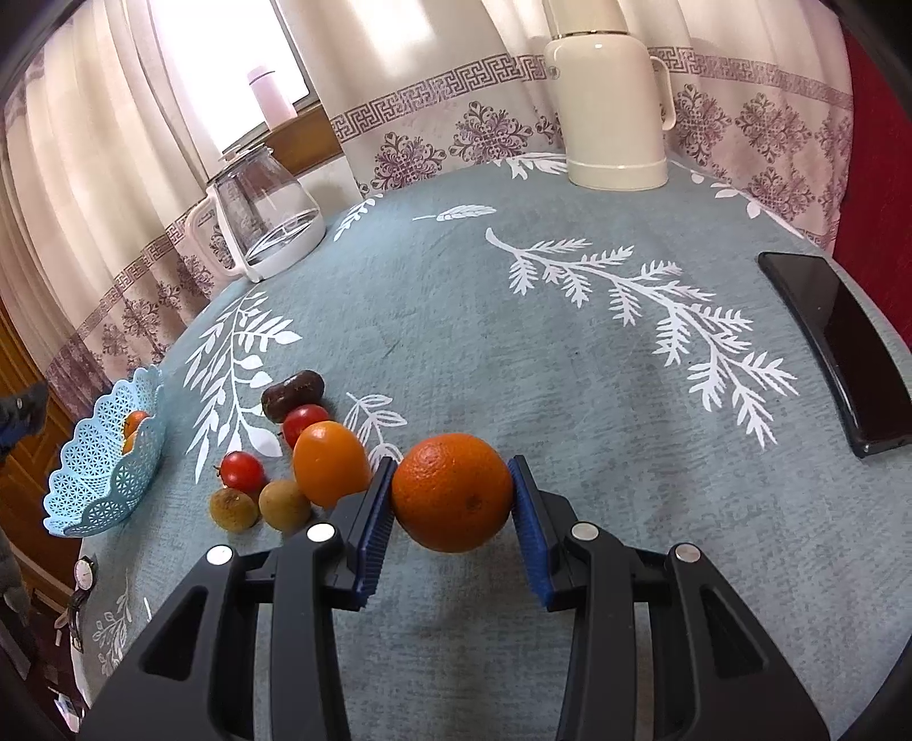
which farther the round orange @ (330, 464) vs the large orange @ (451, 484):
the round orange
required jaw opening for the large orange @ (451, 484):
3.7cm
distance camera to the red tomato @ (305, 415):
17.8cm
